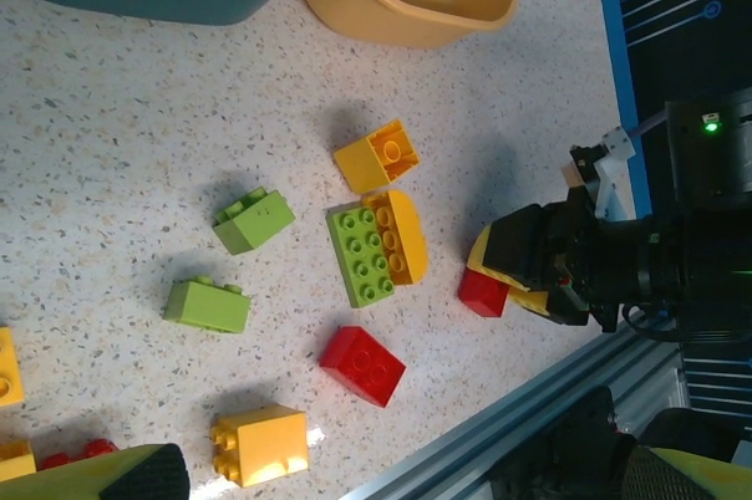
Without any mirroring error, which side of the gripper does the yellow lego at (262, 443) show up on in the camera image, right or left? Left
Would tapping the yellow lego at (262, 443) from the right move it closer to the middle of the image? No
